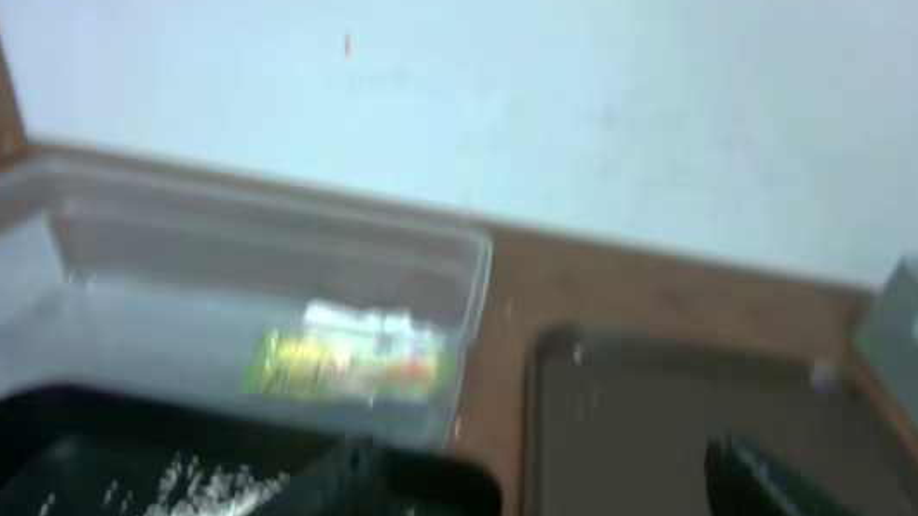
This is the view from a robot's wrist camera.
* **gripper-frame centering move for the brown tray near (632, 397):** Right 7.0 cm, down 21.6 cm.
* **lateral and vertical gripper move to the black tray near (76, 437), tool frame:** Left 26.6 cm, down 15.7 cm.
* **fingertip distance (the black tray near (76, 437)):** 35.2 cm.
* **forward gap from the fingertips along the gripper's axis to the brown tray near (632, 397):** 27.8 cm.
